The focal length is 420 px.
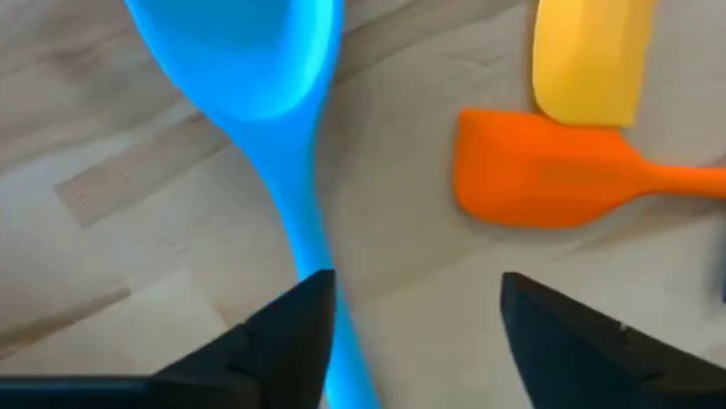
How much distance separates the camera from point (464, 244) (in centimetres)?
15.3

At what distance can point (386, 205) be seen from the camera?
14.7 cm

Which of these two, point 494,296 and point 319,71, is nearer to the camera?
point 319,71

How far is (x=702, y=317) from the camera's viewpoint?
16.7cm

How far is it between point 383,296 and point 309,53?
0.293 feet

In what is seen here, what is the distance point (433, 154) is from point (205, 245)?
3.38 inches

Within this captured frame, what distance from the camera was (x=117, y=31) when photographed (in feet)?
0.420

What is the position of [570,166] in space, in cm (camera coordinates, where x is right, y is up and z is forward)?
(7.1, 1.3, 13.9)

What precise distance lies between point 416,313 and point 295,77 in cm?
9.6

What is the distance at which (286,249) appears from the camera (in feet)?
0.490

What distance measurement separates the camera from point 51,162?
13.8cm

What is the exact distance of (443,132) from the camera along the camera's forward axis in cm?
14.1

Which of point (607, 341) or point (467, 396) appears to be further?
point (467, 396)

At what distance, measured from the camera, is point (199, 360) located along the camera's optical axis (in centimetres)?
6.1

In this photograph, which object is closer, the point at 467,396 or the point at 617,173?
the point at 617,173

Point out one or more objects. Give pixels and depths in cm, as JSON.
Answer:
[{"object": "light blue spoon", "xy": [279, 136], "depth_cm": 12.4}, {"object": "orange spatula", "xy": [567, 187], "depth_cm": 14.1}]

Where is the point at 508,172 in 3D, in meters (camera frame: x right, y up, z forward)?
(0.050, 0.011, 0.140)

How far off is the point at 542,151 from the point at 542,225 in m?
0.028
